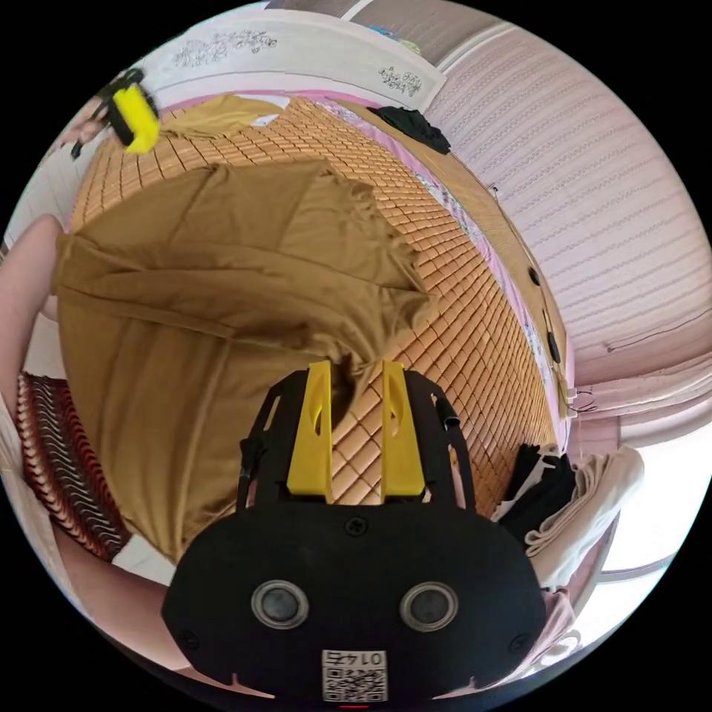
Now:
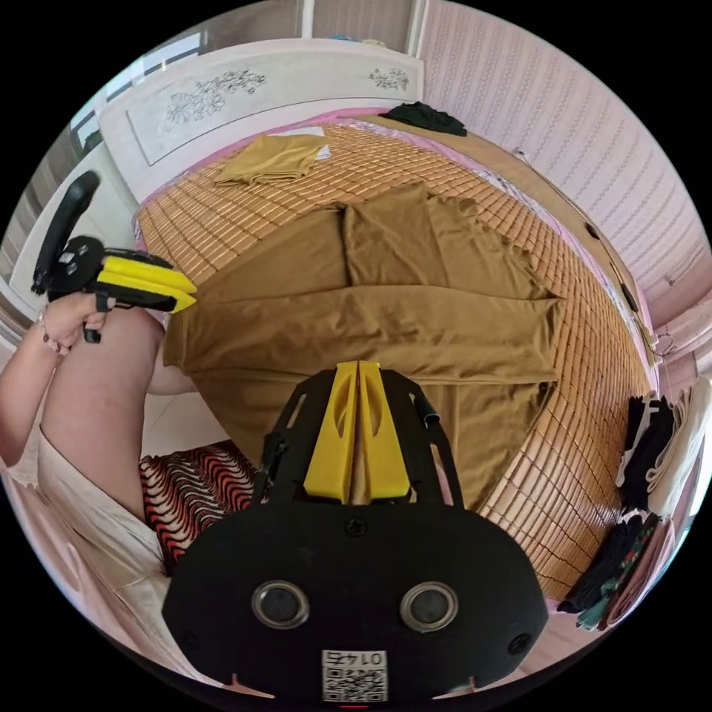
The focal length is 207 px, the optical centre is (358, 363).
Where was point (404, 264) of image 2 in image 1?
[235, 227]
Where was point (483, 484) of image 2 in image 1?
[232, 482]
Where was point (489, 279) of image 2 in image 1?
[339, 262]
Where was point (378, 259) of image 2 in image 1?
[214, 219]
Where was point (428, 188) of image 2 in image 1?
[333, 168]
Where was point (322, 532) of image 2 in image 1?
on the gripper
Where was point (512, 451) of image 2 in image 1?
hidden
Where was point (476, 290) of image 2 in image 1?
[310, 267]
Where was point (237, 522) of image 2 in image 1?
on the gripper
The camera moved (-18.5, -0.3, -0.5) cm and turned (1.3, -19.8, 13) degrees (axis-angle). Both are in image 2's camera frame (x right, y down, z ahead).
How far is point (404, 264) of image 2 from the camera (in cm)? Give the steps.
Same point in image 1: (235, 227)
Lens distortion: too large to triangulate
Depth: about 27.6 cm
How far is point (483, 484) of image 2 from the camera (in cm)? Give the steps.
Same point in image 1: (232, 482)
Lens distortion: too large to triangulate
Depth: about 19.9 cm
